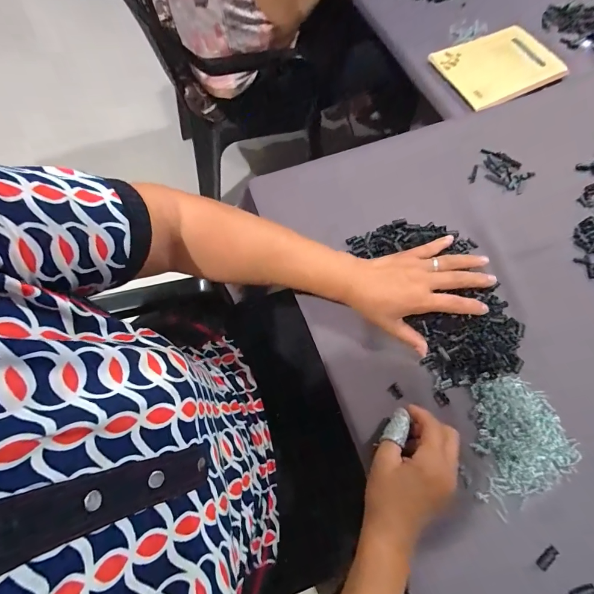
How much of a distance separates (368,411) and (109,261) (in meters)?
0.309

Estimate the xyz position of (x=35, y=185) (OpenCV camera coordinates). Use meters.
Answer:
(-0.166, -0.070, 0.219)

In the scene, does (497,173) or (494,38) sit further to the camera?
(494,38)

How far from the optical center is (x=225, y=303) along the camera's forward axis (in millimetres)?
563

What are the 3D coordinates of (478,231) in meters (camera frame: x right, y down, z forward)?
(0.271, -0.097, 0.516)

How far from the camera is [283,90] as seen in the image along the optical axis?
771mm

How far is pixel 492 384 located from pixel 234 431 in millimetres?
303

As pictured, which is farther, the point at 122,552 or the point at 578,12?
the point at 578,12

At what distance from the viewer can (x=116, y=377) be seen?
0.749ft

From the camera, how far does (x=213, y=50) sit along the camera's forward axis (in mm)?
687

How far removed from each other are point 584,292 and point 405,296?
0.277 meters

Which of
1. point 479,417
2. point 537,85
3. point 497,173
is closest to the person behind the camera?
point 479,417

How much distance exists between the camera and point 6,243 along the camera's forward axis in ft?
0.632

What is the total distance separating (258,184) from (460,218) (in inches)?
12.17

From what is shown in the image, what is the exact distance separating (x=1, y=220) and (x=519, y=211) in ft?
1.938

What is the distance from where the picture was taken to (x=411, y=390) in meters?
0.411

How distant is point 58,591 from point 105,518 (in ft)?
0.115

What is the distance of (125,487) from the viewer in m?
0.210

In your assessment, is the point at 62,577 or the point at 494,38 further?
the point at 494,38

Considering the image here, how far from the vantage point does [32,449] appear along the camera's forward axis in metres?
0.176

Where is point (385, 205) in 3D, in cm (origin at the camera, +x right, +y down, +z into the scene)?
(13.8, -14.3, 54.2)

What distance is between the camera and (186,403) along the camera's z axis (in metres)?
0.262

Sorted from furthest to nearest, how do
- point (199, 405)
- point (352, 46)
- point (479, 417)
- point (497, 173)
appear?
1. point (352, 46)
2. point (497, 173)
3. point (479, 417)
4. point (199, 405)
